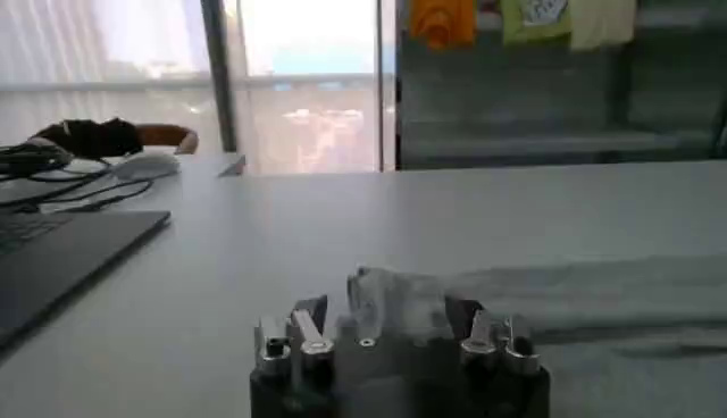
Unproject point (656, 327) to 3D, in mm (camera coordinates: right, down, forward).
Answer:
(186, 73, 237)

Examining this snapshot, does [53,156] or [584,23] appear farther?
[584,23]

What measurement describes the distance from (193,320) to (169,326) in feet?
0.05

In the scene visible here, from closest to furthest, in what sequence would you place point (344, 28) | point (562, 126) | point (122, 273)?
point (122, 273) < point (562, 126) < point (344, 28)

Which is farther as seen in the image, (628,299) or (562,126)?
(562,126)

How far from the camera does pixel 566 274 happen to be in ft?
0.98

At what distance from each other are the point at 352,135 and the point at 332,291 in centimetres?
149.2

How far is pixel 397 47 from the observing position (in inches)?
38.17

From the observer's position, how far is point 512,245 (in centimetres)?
35.7

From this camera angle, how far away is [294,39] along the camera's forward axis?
5.237 feet

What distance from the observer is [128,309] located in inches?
10.88

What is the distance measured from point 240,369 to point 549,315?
0.20 m

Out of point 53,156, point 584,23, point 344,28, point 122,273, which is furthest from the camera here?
point 344,28

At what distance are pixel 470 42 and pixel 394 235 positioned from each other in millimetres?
875

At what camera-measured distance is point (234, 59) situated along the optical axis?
1630 millimetres

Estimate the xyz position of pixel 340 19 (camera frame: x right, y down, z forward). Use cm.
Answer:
(-10.3, -81.2, 156.3)

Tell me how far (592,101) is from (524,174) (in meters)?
1.18

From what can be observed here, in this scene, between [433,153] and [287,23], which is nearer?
[433,153]

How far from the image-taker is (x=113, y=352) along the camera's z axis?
0.23 metres

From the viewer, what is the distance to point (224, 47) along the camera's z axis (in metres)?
1.61

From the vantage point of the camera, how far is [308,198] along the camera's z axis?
50.8 centimetres

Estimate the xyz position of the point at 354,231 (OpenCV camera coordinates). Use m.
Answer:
(-0.010, 0.019, 0.401)

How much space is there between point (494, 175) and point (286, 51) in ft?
4.33
